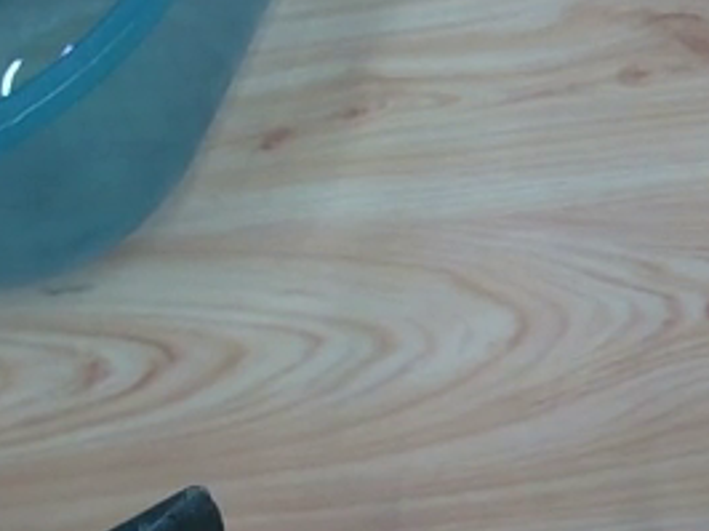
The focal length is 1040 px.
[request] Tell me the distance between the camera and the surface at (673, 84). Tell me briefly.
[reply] 26.9 centimeters or so.
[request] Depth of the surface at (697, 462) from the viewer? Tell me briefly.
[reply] 21.2 centimeters from the camera.
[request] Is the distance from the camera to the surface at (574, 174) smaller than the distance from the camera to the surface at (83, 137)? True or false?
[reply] False.
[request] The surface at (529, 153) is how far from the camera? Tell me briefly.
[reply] I'd estimate 26.7 centimeters.
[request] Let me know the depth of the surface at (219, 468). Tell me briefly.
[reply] It's about 23.9 centimeters away.
